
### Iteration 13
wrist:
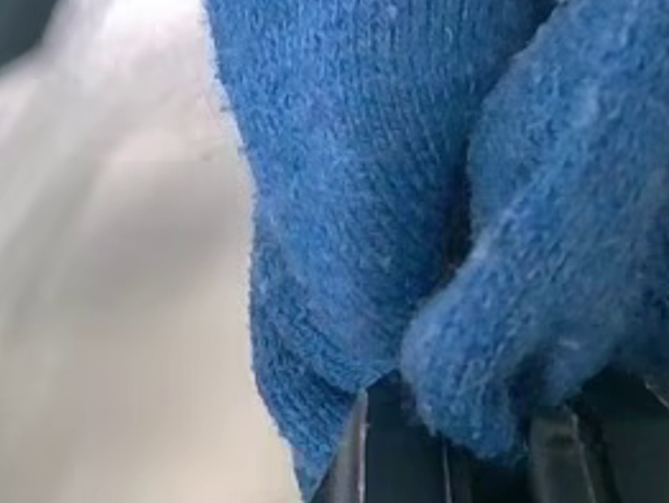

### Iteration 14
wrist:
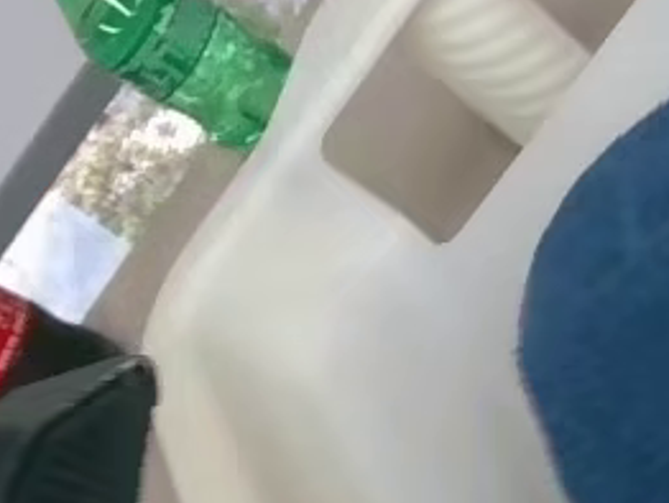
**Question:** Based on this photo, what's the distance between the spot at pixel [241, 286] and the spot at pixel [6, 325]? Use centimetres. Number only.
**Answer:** 28.7

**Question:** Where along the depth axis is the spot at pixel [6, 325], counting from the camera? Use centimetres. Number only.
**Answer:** 53.3

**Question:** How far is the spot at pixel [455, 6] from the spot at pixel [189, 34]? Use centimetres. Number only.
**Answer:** 24.2

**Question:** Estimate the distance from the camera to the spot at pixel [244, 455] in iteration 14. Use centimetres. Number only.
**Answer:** 23.7

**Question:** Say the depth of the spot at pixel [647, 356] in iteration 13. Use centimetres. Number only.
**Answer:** 9.4

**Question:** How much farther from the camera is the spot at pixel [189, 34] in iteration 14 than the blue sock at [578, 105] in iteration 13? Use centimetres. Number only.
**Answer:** 42.7

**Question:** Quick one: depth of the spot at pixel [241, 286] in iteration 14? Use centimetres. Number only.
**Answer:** 28.6

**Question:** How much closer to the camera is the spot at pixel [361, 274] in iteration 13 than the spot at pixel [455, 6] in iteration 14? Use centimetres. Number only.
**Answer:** 19.6

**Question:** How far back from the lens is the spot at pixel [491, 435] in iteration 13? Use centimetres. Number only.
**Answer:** 7.1

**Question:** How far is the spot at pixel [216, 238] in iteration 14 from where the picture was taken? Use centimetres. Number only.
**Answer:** 29.1

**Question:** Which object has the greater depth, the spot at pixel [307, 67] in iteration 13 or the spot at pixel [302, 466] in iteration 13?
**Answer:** spot at pixel [302, 466] in iteration 13

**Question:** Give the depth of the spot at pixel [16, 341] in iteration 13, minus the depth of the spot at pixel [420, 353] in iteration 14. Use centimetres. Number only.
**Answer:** -3.9

